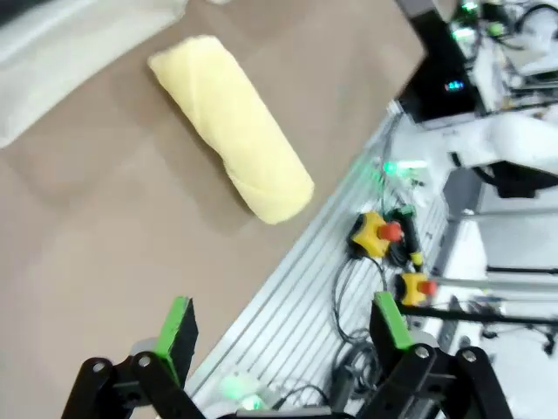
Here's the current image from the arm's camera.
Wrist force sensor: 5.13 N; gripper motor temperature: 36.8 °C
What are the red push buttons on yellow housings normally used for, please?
Emergency stopping of machinery
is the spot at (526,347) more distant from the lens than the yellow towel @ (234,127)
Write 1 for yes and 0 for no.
1
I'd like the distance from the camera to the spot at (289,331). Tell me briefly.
I'd estimate 582 millimeters.
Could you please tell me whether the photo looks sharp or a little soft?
A little soft
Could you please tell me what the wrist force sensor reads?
5.13 N
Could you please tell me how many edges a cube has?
12 edges
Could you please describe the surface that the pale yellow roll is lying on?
A plain, light brown surface
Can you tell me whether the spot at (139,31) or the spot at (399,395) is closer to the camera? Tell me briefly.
The spot at (399,395) is closest.
